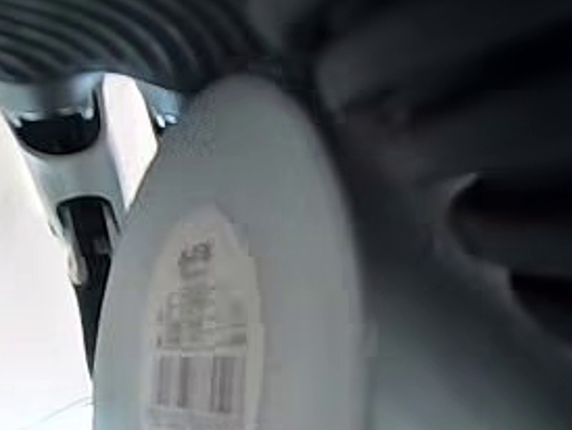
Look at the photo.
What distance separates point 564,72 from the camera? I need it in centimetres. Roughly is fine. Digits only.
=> 5
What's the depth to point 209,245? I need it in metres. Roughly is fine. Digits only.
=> 0.08
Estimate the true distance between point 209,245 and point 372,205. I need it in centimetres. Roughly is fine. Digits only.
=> 3
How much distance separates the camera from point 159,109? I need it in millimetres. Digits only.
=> 103
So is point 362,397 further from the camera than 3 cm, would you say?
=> Yes.
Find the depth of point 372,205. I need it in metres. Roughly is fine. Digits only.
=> 0.06
